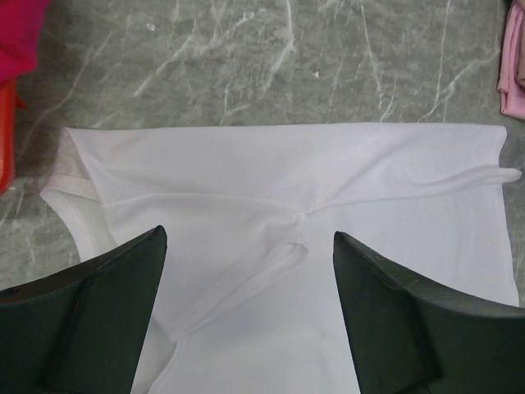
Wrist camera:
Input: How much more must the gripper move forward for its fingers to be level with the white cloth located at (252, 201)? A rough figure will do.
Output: The white cloth located at (252, 201): 12 centimetres.
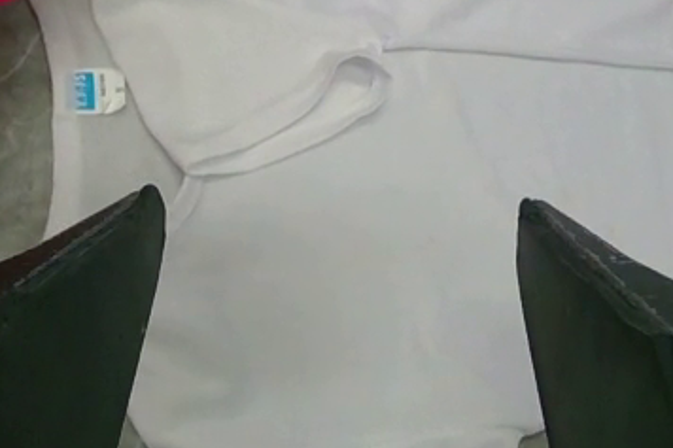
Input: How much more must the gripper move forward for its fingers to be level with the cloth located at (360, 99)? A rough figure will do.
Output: The cloth located at (360, 99): 24 centimetres.
